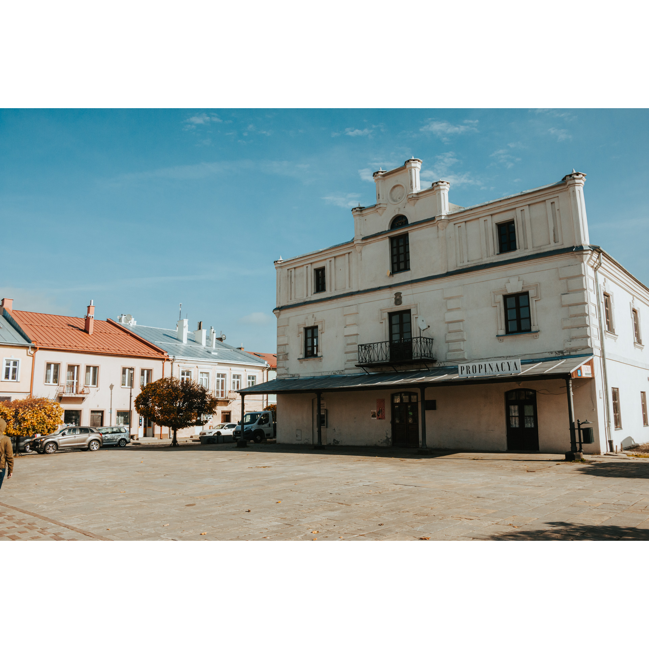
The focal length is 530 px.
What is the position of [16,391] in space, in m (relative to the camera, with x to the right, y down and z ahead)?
(-19.92, 4.32, 34.09)

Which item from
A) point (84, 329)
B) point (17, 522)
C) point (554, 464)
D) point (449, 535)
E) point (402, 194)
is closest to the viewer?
point (449, 535)

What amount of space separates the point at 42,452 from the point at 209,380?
19.9 m

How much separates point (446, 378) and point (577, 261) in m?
6.38

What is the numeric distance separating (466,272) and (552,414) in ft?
21.8

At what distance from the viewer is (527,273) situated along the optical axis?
20.6 m

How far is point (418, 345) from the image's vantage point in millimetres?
23156

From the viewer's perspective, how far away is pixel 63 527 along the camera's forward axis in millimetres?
7891

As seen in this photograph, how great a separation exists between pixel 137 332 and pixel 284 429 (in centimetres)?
2386

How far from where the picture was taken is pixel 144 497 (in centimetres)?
1088

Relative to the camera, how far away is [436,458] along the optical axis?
61.4 ft

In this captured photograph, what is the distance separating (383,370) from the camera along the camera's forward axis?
80.6 feet

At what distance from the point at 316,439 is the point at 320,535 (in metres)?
20.3

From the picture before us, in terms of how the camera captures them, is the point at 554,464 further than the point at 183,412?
No

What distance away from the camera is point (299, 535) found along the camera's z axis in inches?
281

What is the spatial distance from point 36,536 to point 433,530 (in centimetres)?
550

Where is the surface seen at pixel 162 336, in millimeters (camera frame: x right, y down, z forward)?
(-15090, 1146, 49000)

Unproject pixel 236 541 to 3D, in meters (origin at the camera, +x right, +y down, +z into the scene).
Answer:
(-1.14, 2.80, 6.80)

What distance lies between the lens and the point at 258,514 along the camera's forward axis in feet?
28.3

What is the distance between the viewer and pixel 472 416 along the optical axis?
21.4 metres

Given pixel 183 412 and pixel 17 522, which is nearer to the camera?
pixel 17 522

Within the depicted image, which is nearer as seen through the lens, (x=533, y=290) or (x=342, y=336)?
(x=533, y=290)

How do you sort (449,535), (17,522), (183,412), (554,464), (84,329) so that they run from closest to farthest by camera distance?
(449,535) → (17,522) → (554,464) → (183,412) → (84,329)
